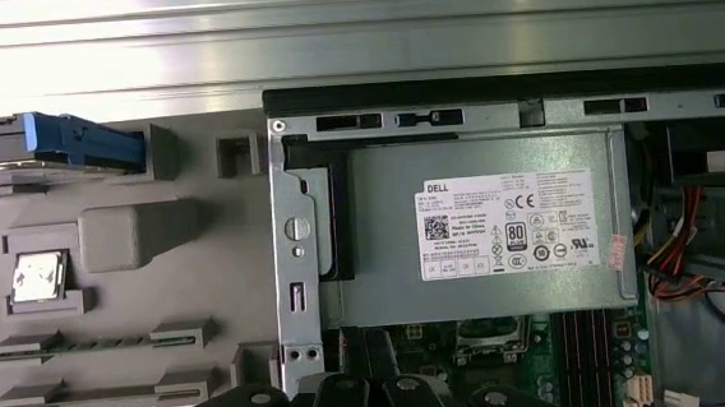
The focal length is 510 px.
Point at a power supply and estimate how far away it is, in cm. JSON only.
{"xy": [481, 230], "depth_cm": 21.6}
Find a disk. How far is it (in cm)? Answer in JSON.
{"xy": [61, 139], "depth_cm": 22.6}
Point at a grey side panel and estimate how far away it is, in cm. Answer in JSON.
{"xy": [112, 292], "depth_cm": 36.2}
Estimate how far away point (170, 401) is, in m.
0.340
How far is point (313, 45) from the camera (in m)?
0.381
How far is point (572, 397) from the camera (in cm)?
34.9
